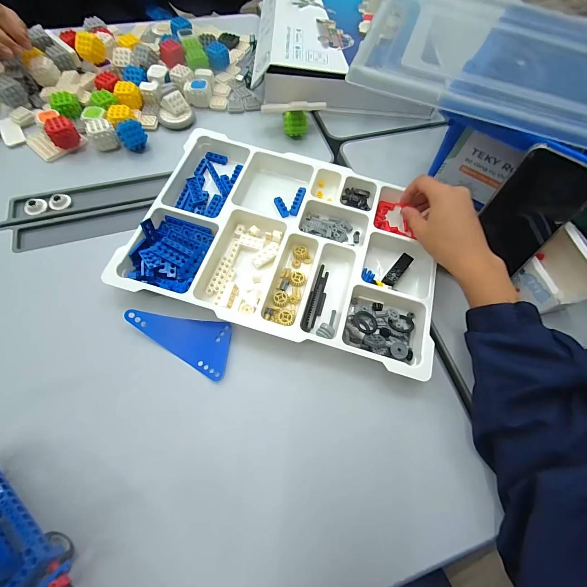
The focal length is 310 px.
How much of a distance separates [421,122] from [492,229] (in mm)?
305

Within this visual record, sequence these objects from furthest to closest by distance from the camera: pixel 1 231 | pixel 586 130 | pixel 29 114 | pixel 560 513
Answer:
1. pixel 29 114
2. pixel 1 231
3. pixel 586 130
4. pixel 560 513

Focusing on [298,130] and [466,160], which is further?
[298,130]

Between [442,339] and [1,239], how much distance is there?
1.855 feet

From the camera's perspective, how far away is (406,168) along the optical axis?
547 mm

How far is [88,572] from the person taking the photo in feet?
0.89

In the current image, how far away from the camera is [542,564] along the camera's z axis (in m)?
0.22

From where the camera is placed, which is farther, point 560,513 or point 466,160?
point 466,160

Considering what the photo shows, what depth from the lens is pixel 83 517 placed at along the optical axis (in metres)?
0.29

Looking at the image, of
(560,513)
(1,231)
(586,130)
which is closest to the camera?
(560,513)

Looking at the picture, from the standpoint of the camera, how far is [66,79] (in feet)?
1.65

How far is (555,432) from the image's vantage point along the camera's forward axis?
0.27m

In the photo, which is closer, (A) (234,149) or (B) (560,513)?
(B) (560,513)

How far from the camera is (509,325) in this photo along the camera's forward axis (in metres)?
0.30

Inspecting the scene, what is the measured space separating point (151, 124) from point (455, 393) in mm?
585

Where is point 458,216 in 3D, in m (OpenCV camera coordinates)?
(0.183, -0.085, 0.341)

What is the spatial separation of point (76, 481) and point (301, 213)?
1.252ft

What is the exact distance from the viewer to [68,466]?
12.20 inches

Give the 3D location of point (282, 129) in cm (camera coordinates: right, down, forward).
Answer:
(-1.8, -27.3, 51.3)

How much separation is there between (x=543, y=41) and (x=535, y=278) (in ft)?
1.08

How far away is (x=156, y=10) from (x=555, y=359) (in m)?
1.16

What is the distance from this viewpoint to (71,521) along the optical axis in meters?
0.28

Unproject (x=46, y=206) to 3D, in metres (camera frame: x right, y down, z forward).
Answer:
(-0.337, -0.119, 0.420)
